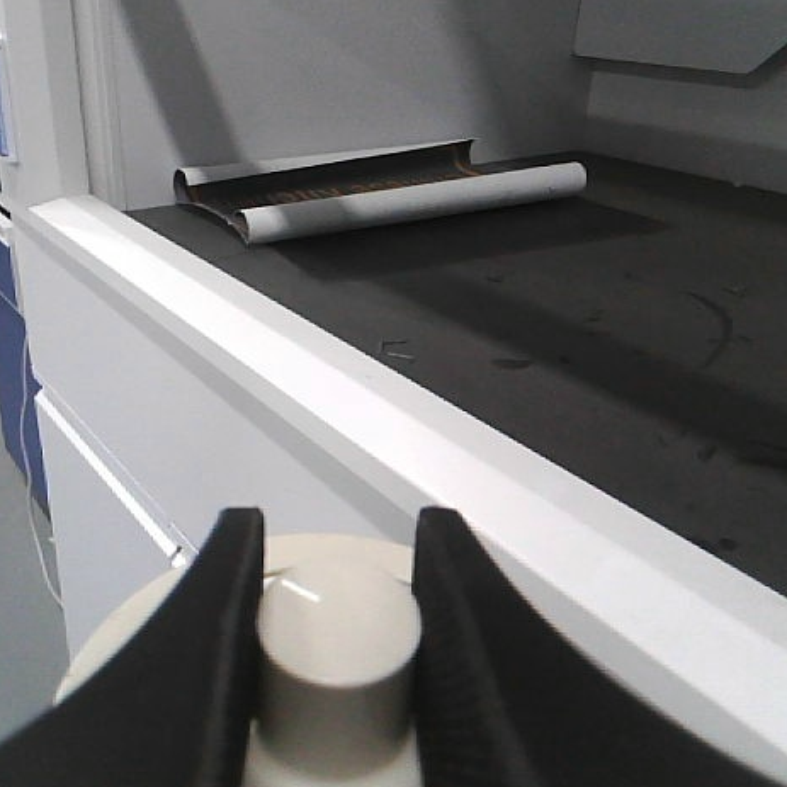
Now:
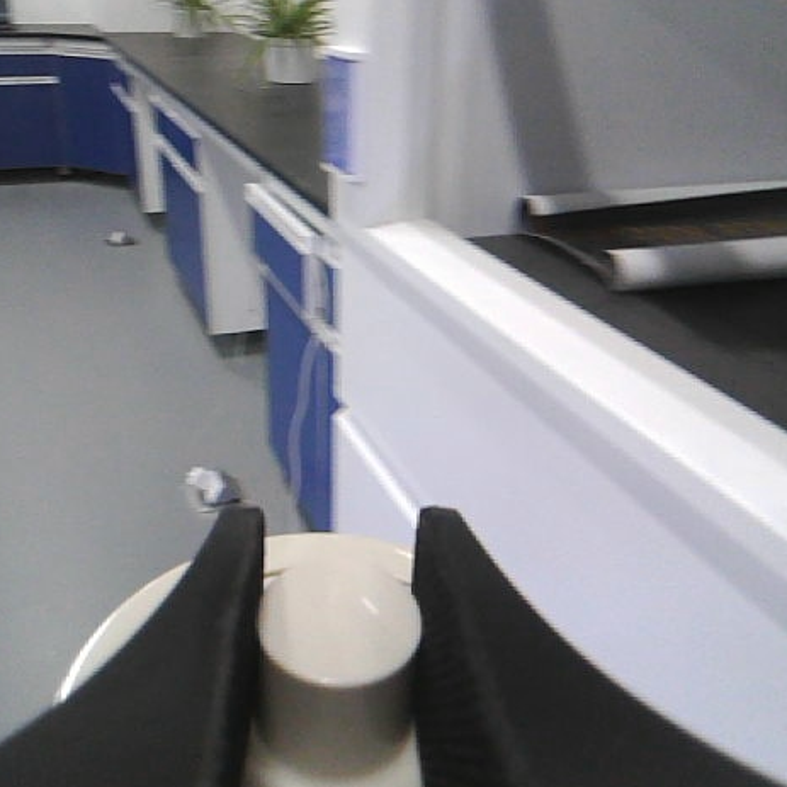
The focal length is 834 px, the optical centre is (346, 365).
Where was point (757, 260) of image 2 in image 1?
[361, 210]
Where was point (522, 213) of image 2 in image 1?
[182, 185]
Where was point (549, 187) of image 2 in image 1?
[201, 160]
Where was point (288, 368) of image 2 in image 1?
[11, 364]
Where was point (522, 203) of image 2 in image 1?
[180, 175]
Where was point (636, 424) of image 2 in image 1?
[224, 341]
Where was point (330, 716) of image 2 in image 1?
moved
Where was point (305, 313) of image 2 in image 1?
[18, 306]
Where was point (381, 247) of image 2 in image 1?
[44, 223]
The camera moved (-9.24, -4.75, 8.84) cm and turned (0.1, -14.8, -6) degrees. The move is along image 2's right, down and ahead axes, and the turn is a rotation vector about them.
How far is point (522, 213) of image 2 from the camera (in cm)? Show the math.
Match in image 1: (182, 185)
Lens distortion: small
Corrected for the turn = (182, 185) rotated by (-0.1, 14.8, 6) degrees = (419, 184)
Parallax in x = 419 - 522 = -103 px
Pixels from centre = 419 - 346 = 73 px
Depth = (focal length × move right - pixels from centre × move ahead) / parallax = (834 × (-9.24) - 73 × 8.84) / (-103) = (-7706.16 - 645.32) / (-103) = -8351.48 / (-103) = 81.1 cm
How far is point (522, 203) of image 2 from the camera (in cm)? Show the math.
Match in image 1: (180, 175)
Lens distortion: small
Corrected for the turn = (180, 175) rotated by (-0.1, 14.8, 6) degrees = (418, 174)
Parallax in x = 418 - 522 = -104 px
Pixels from centre = 418 - 346 = 72 px
Depth = (focal length × move right - pixels from centre × move ahead) / parallax = (834 × (-9.24) - 72 × 8.84) / (-104) = (-7706.16 - 636.48) / (-104) = -8342.64 / (-104) = 80.2 cm
